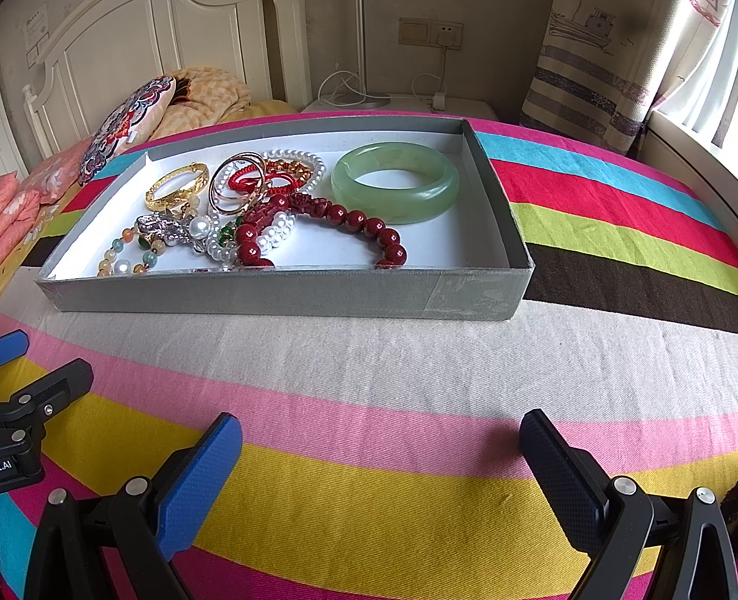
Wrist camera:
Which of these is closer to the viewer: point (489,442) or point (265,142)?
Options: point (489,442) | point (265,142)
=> point (489,442)
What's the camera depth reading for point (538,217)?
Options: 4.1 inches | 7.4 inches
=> 7.4 inches
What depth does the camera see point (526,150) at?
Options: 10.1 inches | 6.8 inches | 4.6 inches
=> 10.1 inches
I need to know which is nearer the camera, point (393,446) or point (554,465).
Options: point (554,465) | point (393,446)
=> point (554,465)
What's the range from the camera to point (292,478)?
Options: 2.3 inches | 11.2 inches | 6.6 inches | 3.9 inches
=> 3.9 inches
